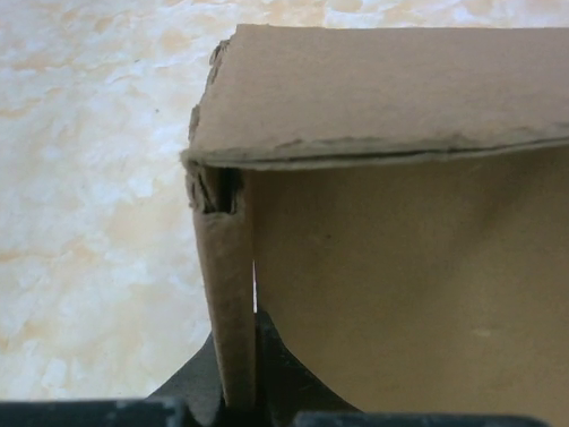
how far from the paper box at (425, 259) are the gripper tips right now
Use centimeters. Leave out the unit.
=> 9.1
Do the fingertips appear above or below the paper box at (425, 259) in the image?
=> below
